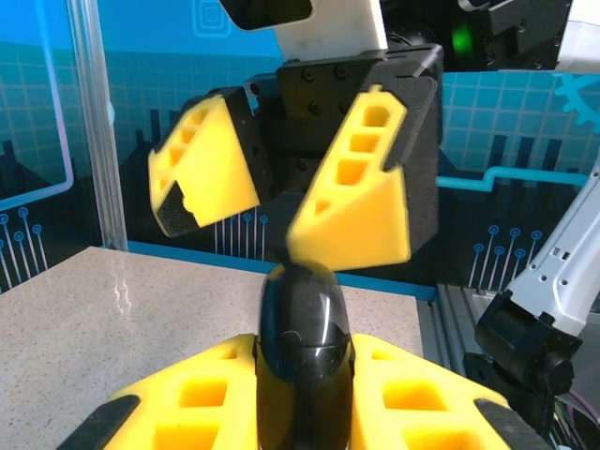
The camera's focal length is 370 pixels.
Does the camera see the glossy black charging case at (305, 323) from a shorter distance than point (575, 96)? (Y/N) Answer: Y.
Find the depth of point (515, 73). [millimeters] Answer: 587
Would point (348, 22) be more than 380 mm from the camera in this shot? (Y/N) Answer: N.
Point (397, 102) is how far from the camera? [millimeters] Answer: 118
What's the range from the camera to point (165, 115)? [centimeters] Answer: 74.4
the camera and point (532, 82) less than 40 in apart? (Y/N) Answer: Y.
